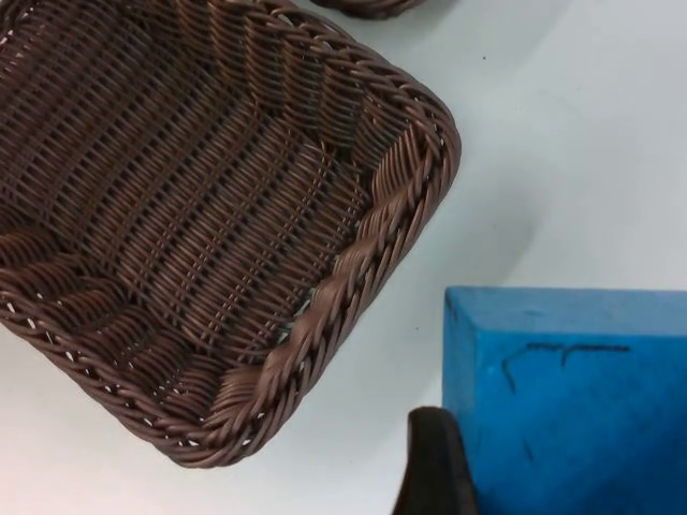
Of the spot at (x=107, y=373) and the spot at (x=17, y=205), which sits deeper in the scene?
spot at (x=17, y=205)
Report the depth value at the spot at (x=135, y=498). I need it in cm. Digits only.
32.4
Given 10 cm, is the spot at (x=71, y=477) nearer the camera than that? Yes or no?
No
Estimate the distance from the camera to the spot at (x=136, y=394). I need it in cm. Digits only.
27.6
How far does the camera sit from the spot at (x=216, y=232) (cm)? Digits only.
33.9
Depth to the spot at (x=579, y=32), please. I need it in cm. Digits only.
36.9
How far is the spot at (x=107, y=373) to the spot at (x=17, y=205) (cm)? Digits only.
12.9
